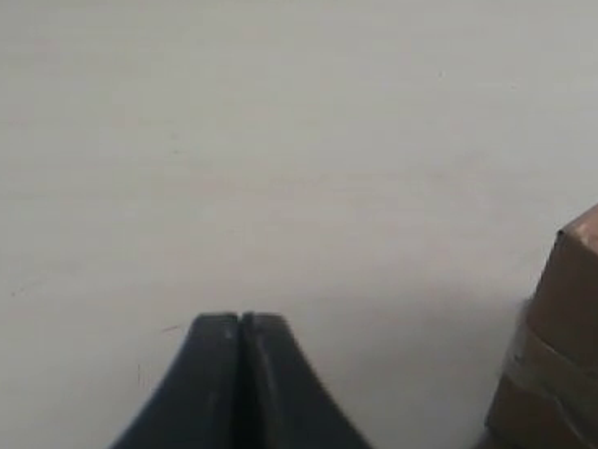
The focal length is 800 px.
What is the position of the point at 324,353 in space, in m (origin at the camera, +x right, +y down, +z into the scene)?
(0.011, 0.058, 0.367)

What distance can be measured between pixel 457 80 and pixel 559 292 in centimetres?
34.1

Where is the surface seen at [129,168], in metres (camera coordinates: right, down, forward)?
(-0.098, -0.032, 0.455)

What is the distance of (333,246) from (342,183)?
0.193 feet

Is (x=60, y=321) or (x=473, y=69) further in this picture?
(x=473, y=69)

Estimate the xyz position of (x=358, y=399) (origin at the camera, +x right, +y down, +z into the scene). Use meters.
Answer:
(0.025, 0.074, 0.350)

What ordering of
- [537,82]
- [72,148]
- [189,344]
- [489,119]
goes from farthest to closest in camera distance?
[537,82]
[489,119]
[72,148]
[189,344]

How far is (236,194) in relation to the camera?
45.0 cm

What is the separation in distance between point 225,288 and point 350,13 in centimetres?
36.1

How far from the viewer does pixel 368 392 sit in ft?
1.159

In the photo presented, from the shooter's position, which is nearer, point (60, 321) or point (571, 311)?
point (571, 311)

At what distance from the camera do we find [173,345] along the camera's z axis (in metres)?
0.357

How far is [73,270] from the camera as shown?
1.261 ft

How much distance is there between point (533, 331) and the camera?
29.7 cm

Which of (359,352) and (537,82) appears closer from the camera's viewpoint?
(359,352)

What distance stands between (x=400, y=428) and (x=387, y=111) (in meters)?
0.261

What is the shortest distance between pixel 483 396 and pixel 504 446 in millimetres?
30

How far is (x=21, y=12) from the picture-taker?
1.952 feet

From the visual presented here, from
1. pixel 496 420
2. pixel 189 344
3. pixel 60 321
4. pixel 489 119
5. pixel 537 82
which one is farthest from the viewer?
pixel 537 82

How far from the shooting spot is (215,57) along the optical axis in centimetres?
57.6

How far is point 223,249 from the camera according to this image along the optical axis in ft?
1.351

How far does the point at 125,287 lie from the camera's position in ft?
1.250

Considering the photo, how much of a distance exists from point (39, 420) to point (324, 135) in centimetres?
26.4
